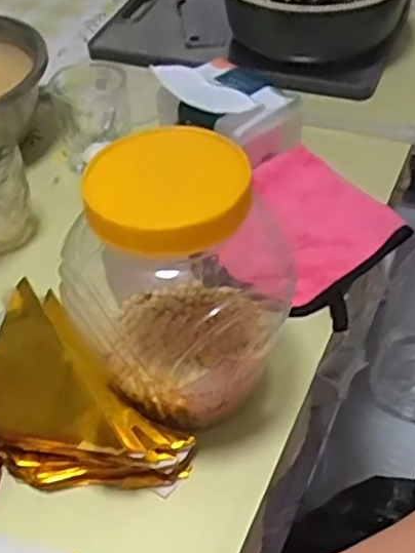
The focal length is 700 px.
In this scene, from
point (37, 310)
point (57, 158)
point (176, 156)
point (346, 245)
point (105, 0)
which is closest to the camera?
point (176, 156)

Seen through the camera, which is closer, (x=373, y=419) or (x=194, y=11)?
(x=194, y=11)

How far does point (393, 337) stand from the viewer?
1100 mm

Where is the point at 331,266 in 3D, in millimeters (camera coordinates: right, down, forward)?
(103, -7, 585)

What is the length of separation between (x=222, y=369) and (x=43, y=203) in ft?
1.15

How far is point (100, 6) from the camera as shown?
3.276ft

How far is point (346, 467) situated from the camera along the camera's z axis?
1.07 m

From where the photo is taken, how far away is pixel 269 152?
26.29 inches

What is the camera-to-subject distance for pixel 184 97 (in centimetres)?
68.1

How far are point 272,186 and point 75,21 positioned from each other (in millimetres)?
461

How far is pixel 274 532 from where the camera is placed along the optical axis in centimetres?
78.1

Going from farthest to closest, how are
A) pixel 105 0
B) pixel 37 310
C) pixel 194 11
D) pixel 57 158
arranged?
pixel 105 0
pixel 194 11
pixel 57 158
pixel 37 310

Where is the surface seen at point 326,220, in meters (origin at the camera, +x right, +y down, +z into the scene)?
(0.105, -0.049, 0.631)

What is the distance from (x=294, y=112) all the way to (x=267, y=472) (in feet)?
1.14

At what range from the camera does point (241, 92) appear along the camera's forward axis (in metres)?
0.69

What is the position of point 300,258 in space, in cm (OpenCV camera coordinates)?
(7.8, -1.4, 59.6)

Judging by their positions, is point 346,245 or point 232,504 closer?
point 232,504

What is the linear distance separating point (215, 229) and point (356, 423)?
762mm

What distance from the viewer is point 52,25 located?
0.97m

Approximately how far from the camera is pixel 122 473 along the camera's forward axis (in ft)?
1.52

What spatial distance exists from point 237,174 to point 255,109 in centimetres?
24.9

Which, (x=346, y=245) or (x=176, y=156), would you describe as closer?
(x=176, y=156)

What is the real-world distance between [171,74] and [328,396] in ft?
1.45
